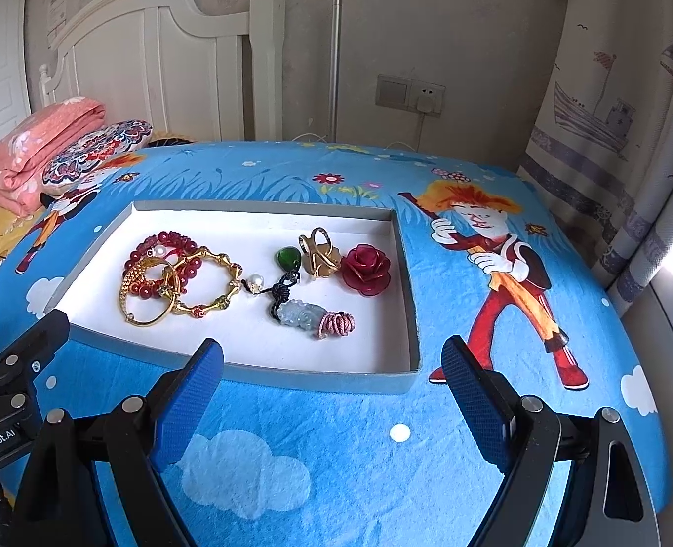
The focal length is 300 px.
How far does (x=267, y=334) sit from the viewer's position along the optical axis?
21.1 cm

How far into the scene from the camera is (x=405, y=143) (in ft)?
2.489

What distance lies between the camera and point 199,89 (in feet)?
2.425

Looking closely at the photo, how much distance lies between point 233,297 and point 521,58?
2.679ft

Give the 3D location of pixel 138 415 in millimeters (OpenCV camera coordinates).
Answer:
(-52, 39, 62)

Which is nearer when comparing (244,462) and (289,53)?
(244,462)

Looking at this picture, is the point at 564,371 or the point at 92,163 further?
the point at 92,163

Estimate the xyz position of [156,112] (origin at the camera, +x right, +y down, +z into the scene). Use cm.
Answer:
(-62.9, -55.6, 82.0)

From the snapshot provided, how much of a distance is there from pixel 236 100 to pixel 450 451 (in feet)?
3.024

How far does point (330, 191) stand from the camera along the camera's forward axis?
36.9 cm

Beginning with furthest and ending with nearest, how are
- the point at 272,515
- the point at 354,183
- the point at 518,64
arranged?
1. the point at 518,64
2. the point at 354,183
3. the point at 272,515

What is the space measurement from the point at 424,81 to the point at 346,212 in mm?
589

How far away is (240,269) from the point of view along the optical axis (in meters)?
0.247

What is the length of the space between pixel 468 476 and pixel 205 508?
0.503 feet

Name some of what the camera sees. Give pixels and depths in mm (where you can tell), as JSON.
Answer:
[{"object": "curtain", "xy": [628, 134]}, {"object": "black cord", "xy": [281, 292]}, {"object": "shallow grey tray", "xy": [322, 378], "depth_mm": 165}, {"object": "green pendant", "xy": [288, 259], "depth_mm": 259}, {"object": "gold ring", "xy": [319, 254]}]

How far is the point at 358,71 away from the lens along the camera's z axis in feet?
2.168

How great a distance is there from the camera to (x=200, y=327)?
210mm

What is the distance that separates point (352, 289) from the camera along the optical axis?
24.6cm
